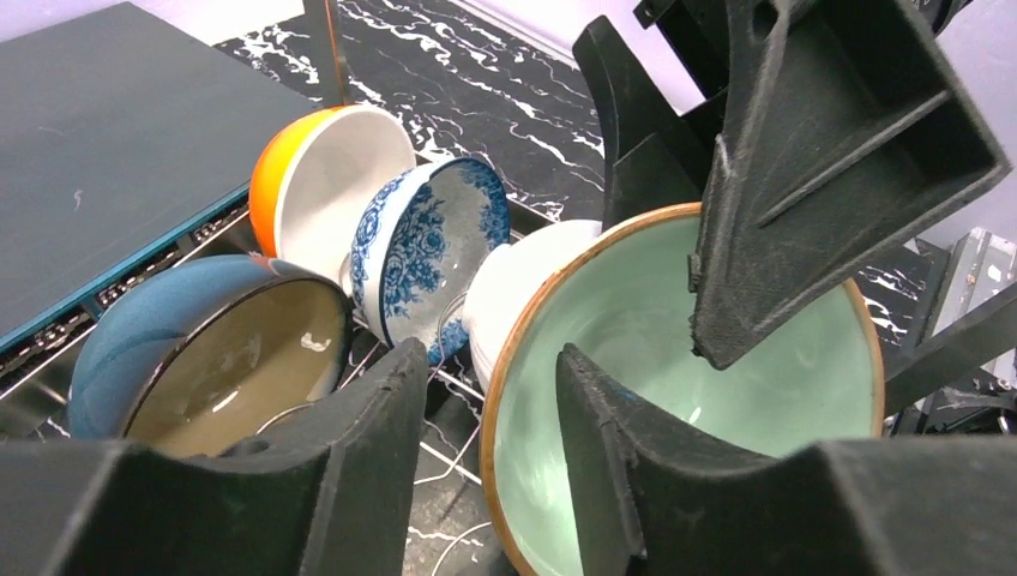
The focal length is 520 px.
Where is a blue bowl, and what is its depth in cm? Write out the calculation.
Location: (217, 347)
Endpoints: (93, 332), (336, 379)
Size in pixels = √((336 − 93)² + (379 − 332)²) = 248 px
True size ≈ 11.4 cm
Distance = focal length × true size / size in pixels = 520 × 11.4 / 248 = 23.9 cm
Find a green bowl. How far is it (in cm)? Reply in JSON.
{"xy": [795, 396], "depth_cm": 16.1}
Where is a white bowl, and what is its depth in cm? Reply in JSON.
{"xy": [521, 264], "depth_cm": 24.8}
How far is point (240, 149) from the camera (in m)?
0.40
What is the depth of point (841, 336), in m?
0.15
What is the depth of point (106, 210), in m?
0.35
